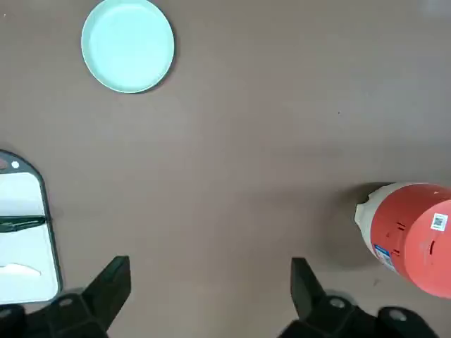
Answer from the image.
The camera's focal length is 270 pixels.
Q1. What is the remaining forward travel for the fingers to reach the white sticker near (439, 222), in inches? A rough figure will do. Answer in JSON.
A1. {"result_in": 10}

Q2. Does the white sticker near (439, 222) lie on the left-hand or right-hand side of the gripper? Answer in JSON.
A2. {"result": "right"}

